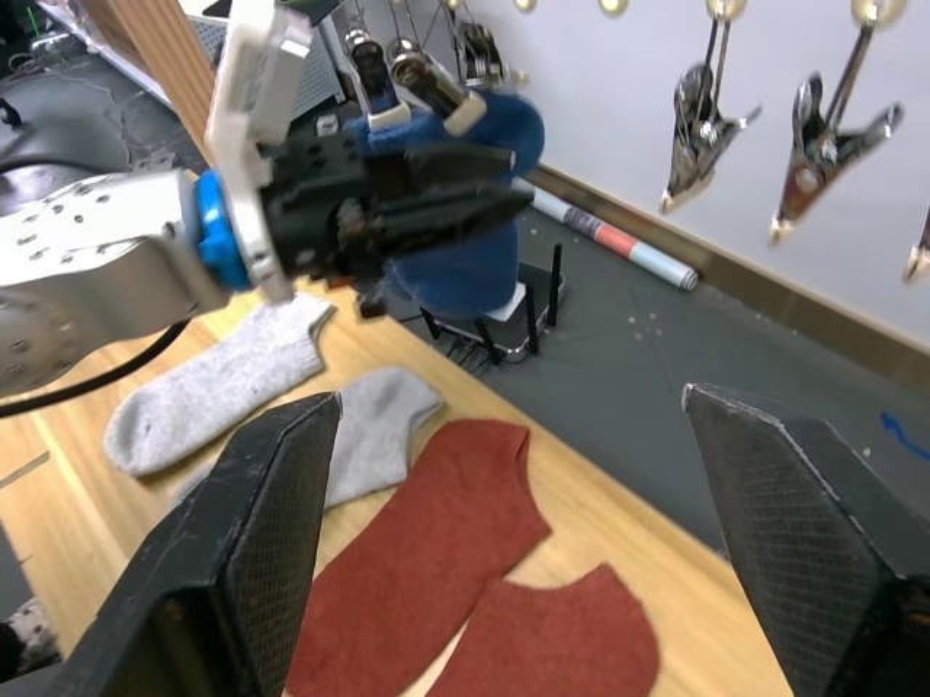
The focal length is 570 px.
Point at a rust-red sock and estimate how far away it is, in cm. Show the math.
Location: (395, 596)
Opposite edges: (369, 525), (469, 615)
Size in the image = √((469 - 369)² + (615 - 525)²) = 135 px
Physical size ≈ 7.8 cm
Depth = focal length · physical size / size in the image = 570 · 7.8 / 135 = 32.9 cm
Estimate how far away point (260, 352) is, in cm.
43.2
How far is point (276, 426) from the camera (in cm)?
8.3
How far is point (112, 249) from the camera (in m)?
0.206
